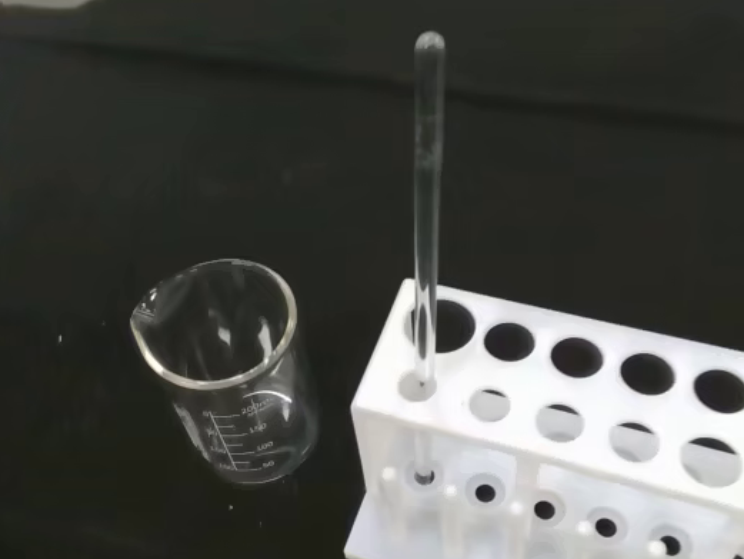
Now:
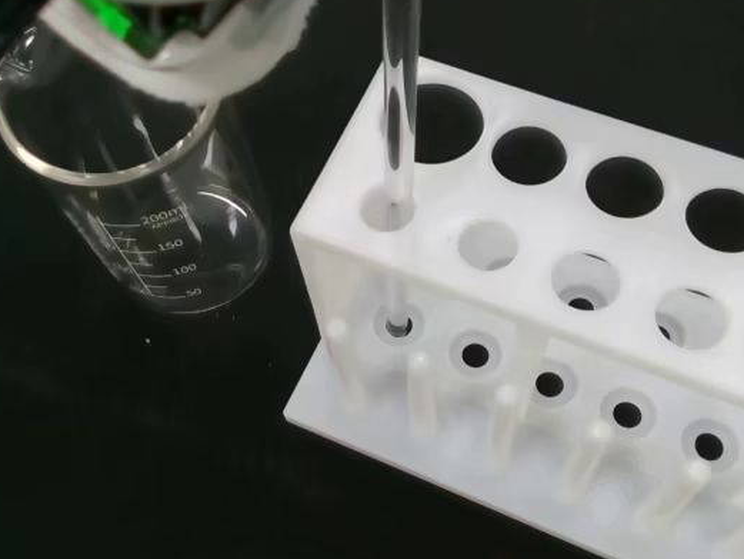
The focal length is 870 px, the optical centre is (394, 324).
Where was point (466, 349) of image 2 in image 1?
[477, 489]
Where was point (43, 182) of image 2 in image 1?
[171, 390]
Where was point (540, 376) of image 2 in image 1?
[537, 504]
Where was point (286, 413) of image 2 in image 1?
[345, 552]
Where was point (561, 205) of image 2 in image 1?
[536, 373]
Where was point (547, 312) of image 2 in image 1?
[536, 445]
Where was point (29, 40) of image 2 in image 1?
[153, 296]
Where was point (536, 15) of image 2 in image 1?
[497, 239]
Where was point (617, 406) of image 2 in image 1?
[598, 522]
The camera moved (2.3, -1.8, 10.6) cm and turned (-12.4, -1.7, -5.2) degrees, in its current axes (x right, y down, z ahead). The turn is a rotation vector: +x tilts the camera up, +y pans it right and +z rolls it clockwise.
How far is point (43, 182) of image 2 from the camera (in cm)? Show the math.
In image 1: (171, 390)
Lens distortion: small
Corrected for the turn = (171, 390) rotated by (12.4, 1.7, 5.2) degrees = (200, 182)
Parallax in x = 200 - 43 = 157 px
Pixels from centre = 200 - 394 = -194 px
Depth = (focal length × move right - pixels from centre × move ahead) / parallax = (870 × 2.3 - (-194) × 10.6) / 157 = (2001 - (-2056.4)) / 157 = 4057.4 / 157 = 25.8 cm
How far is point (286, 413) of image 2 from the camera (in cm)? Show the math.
In image 1: (345, 552)
Lens distortion: small
Corrected for the turn = (345, 552) rotated by (12.4, 1.7, 5.2) degrees = (361, 355)
Parallax in x = 361 - 286 = 75 px
Pixels from centre = 361 - 394 = -33 px
Depth = (focal length × move right - pixels from centre × move ahead) / parallax = (870 × 2.3 - (-33) × 10.6) / 75 = (2001 - (-349.8)) / 75 = 2350.8 / 75 = 31.3 cm
